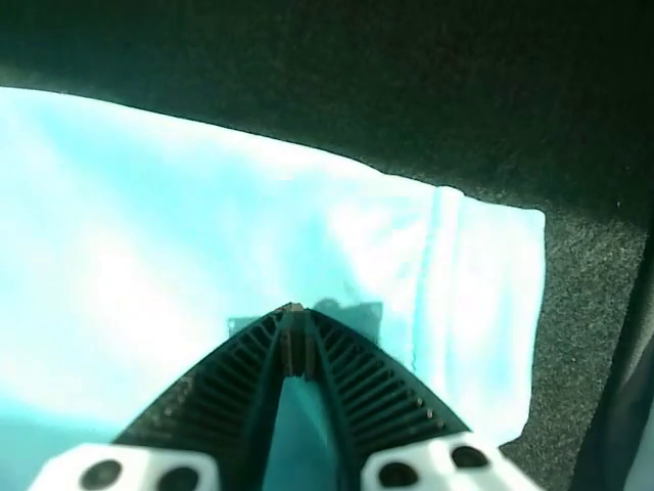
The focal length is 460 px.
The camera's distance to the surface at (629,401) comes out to 14.6cm.
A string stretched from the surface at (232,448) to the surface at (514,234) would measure 10.3cm.
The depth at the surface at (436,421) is 8.6cm.
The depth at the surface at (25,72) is 14.2cm.
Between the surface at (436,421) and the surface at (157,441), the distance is 5.0cm.
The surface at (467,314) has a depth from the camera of 13.8cm.
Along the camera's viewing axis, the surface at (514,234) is 14.2cm out.
